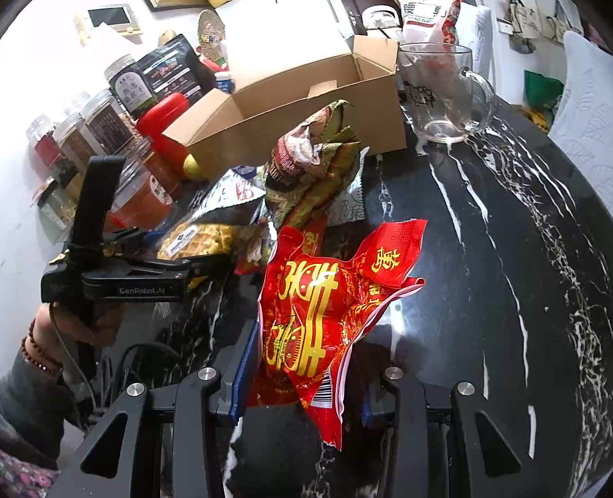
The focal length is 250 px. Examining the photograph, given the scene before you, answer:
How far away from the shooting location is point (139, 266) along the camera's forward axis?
0.503 ft

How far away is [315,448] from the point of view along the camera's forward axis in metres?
0.106

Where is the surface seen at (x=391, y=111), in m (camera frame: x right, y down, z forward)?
(0.086, -0.139, 0.212)

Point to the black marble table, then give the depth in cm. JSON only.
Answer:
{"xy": [507, 267], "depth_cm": 12.9}

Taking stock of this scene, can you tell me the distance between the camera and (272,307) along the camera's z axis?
0.368 ft

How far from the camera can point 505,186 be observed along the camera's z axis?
0.168 meters

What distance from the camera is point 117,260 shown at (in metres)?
0.150

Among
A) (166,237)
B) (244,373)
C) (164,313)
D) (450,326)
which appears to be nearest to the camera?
(244,373)

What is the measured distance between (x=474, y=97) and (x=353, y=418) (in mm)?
294

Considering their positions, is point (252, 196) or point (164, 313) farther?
point (164, 313)

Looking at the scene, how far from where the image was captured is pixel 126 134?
0.890 ft

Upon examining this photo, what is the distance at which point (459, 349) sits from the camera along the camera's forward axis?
0.375 feet

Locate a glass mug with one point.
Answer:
(446, 90)

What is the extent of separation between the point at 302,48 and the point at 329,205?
39.0 centimetres

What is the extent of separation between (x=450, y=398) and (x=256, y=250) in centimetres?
15.9

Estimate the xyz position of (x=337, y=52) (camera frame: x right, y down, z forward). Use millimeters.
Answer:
(58, -351, 336)

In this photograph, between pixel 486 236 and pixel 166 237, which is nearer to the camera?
pixel 486 236

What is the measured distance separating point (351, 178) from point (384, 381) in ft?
0.399

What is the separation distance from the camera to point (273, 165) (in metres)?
0.151
